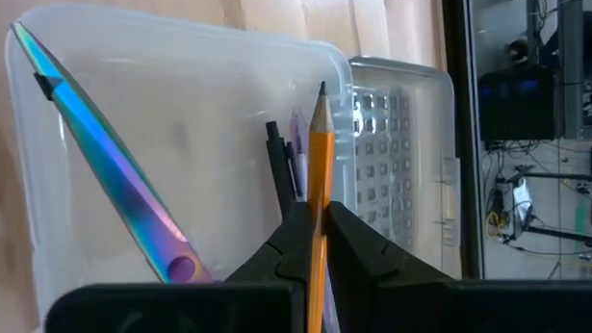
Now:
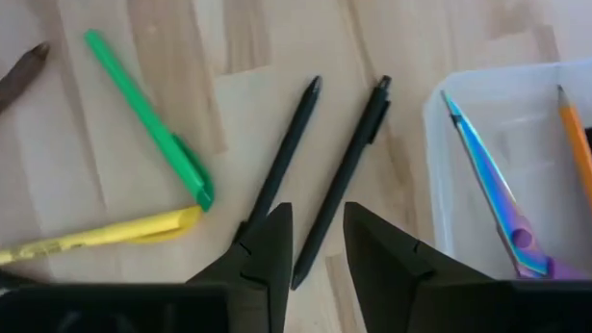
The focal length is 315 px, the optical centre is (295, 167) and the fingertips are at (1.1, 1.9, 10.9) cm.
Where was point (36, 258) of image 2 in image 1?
out of view
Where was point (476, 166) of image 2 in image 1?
[97, 172]
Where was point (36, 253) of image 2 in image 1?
out of view
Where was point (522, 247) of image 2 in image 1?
[181, 281]
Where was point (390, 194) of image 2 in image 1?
out of view
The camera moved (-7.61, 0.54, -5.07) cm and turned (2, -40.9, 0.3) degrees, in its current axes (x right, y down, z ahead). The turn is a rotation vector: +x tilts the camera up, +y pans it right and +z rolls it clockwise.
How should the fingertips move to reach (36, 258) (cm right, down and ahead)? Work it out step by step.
Same point in image 1: out of view, so can't triangulate
Depth ≈ 20.3 cm
Right of the camera ≈ -17.0 cm
Down from the camera ≈ 6.0 cm
From the fingertips = (right, down, depth) − fingertips = (-17.0, 6.0, 20.3) − (1.1, 1.9, 10.9) = (-18.1, 4.1, 9.4) cm
Between the fingers? no
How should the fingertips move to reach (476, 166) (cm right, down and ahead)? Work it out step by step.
Same point in image 1: (97, 172)
Lens distortion: small
Corrected for the turn = (97, 172) rotated by (-2, 40.9, -0.3) degrees = (343, 182)
Shift in x = 343 − 476 = -133 px
Pixels from centre = 343 − 295 = 48 px
Depth = (focal length × move right − pixels from centre × move ahead) / shift = (315 × (-7.61) − 48 × (-5.07)) / (-133) = (-2397.15 − (-243.36)) / (-133) = -2153.79 / (-133) = 16.2 cm
Right of the camera = (x − centre x) × depth / focal length = (476 − 295) × 16.2 / 315 = 9.3 cm
Down from the camera = (y − centre y) × depth / focal length = (166 − 167) × 16.2 / 315 = -0.1 cm
From the fingertips = (right, down, depth) − fingertips = (9.3, -0.1, 16.2) − (1.1, 1.9, 10.9) = (8.2, -2.0, 5.3) cm
Between the fingers? no
